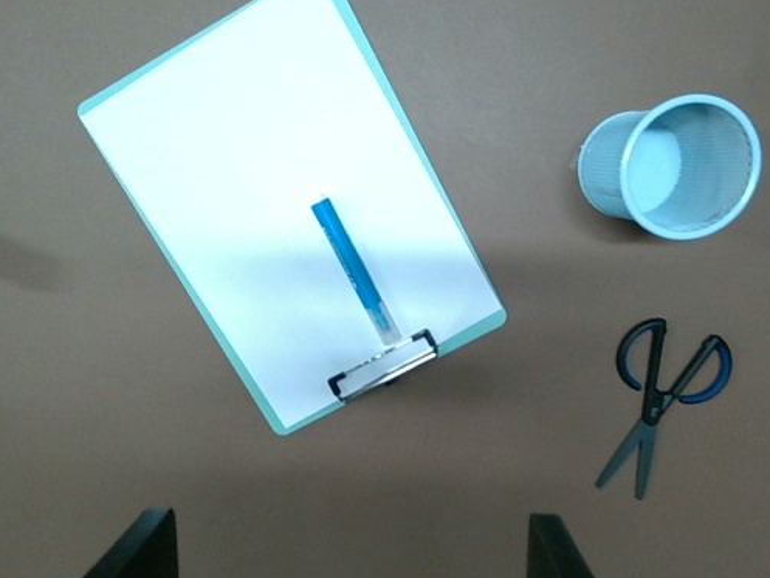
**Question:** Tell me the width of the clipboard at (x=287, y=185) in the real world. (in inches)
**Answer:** about 8.7 inches

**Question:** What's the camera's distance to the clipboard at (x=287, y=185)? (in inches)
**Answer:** about 18.6 inches

